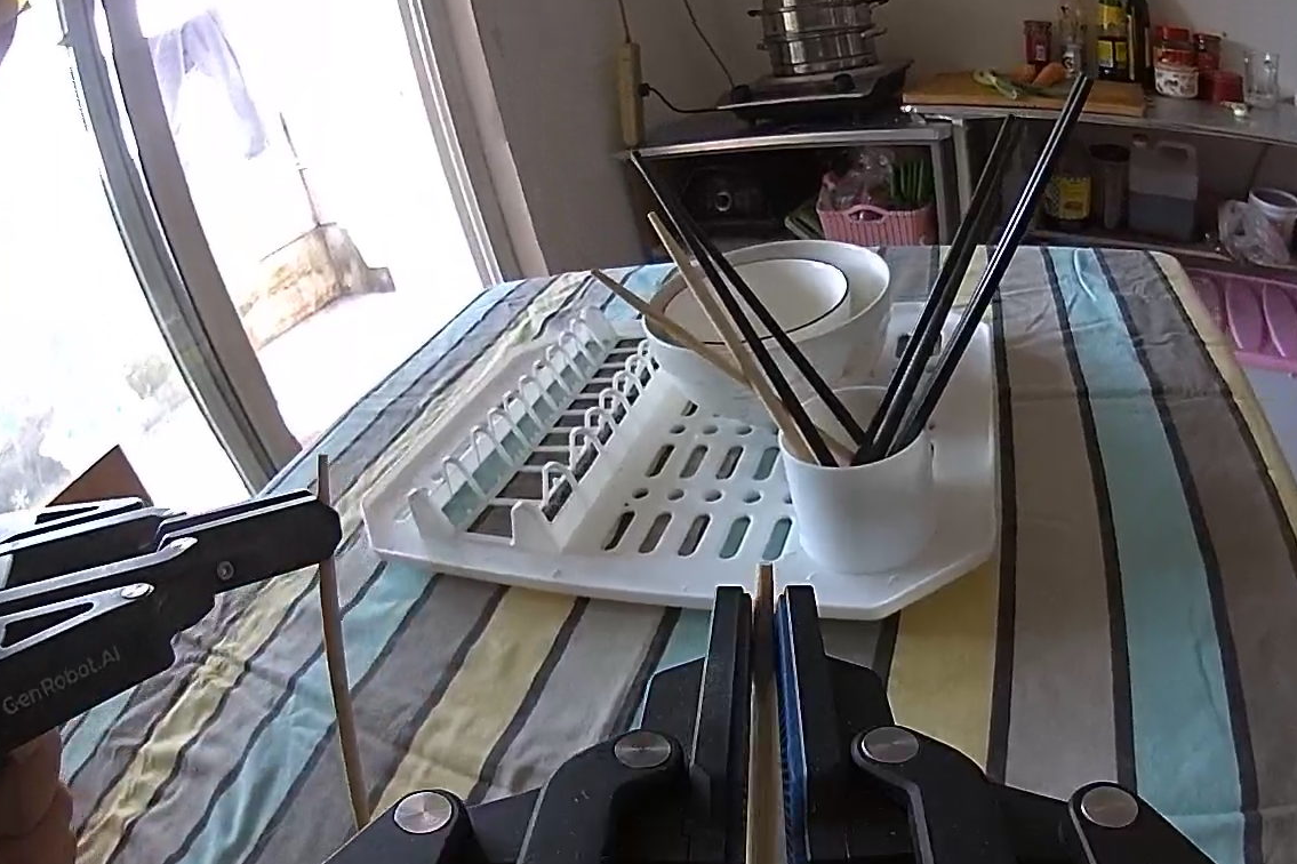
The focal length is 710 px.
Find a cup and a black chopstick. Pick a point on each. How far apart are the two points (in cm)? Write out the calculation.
Cup: at (864, 519), depth ~ 29.8 cm
Black chopstick: at (915, 421), depth ~ 29.5 cm
Difference across the image ~ 4.7 cm
Depth difference = 29.8 - 29.5 = 0.3 cm
Straight-line distance = sqrt(difference across the image**2 + depth difference**2) = sqrt(4.7**2 + 0.3**2) = 4.7 cm
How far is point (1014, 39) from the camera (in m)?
1.342
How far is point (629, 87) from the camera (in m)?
1.369
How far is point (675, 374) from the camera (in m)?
0.405
